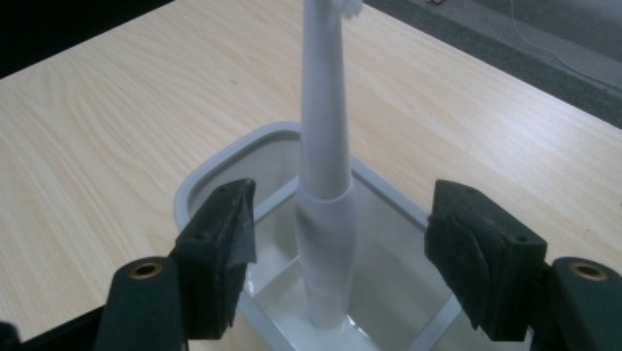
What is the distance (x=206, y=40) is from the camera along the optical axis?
1.297 feet

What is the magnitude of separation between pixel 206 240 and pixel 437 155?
0.264 m

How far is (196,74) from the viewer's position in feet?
1.189

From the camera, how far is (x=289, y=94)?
34.1 centimetres

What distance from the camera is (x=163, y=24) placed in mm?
415

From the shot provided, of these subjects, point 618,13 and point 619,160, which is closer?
point 619,160

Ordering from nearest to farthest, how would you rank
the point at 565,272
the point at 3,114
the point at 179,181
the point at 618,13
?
the point at 565,272
the point at 179,181
the point at 3,114
the point at 618,13

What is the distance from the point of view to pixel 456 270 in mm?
84

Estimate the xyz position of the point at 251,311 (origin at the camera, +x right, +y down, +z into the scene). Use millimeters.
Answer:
(-21, 48, 120)

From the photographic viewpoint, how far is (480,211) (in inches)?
3.12

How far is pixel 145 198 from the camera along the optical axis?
0.911 feet

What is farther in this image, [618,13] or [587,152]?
[618,13]

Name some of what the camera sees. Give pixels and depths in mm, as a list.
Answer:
- white toothbrush (324, 173): 95 mm
- light grey rectangular holder (204, 176): 156 mm

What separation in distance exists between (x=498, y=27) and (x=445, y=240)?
5.276 feet

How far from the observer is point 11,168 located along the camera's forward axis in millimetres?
299

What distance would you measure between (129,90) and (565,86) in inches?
54.62

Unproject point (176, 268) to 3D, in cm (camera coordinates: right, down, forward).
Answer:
(-2.5, 1.7, 6.4)

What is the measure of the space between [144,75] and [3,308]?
0.238 m
